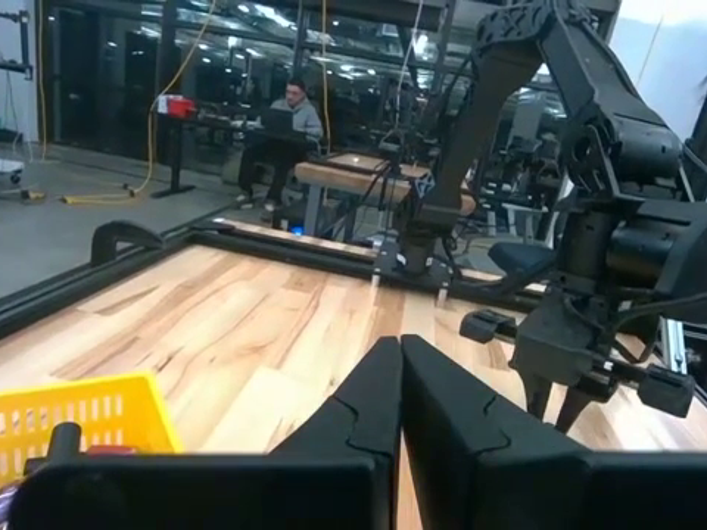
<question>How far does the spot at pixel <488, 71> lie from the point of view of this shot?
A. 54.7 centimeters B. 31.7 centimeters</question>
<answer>A</answer>
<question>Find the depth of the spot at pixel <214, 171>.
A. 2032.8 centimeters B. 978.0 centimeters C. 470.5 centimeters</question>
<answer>C</answer>
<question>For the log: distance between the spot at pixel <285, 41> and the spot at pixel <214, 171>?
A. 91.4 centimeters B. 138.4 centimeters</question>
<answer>B</answer>
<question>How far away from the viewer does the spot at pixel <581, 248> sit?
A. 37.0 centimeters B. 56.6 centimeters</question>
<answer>A</answer>
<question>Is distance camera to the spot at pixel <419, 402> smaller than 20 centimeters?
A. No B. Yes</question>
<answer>B</answer>
